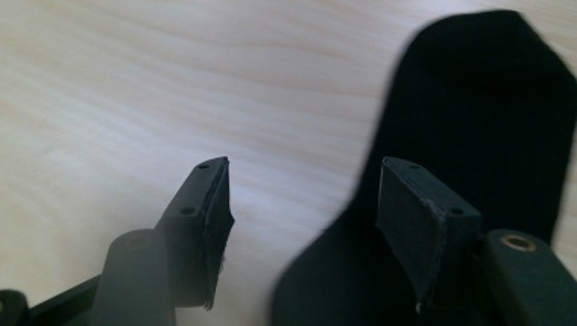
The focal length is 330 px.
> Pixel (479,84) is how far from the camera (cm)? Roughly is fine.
16 centimetres
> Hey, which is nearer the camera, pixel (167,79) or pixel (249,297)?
Pixel (249,297)
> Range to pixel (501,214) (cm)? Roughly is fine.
13 centimetres
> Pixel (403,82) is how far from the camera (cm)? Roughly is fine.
16 centimetres
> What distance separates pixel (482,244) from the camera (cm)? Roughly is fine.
7 centimetres
